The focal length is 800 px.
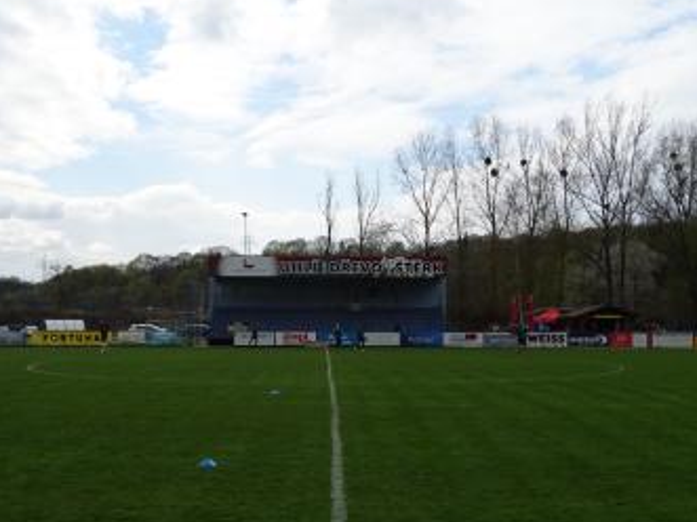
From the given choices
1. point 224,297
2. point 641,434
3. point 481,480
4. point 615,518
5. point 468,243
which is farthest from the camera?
point 468,243

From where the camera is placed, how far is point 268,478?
9.44 meters

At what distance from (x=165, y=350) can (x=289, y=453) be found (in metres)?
35.4

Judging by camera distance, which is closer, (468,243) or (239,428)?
(239,428)

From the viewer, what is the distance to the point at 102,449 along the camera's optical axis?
1144cm

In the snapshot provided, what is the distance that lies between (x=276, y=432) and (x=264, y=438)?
0.72 m

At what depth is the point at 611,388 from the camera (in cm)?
2161

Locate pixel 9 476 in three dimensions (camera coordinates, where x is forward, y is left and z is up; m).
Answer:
(9.40, 4.12, -2.62)

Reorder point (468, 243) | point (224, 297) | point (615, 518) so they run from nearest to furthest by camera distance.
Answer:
point (615, 518)
point (224, 297)
point (468, 243)

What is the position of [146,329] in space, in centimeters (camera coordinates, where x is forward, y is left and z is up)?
(5554, 1423, -485)

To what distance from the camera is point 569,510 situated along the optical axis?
7.96 m

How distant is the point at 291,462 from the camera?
10.5m

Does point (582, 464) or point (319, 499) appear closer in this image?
point (319, 499)

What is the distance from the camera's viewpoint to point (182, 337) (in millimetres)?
53722

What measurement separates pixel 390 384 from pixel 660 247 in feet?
183

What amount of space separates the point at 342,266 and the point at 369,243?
19334 millimetres

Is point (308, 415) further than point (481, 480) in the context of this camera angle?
Yes

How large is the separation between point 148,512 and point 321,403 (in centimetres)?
1019

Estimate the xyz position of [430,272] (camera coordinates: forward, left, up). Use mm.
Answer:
(56848, -5779, -891)

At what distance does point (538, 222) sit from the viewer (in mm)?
71101

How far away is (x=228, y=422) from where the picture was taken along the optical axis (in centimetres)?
1448

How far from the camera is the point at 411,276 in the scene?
5662cm

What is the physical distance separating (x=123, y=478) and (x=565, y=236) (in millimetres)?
65323
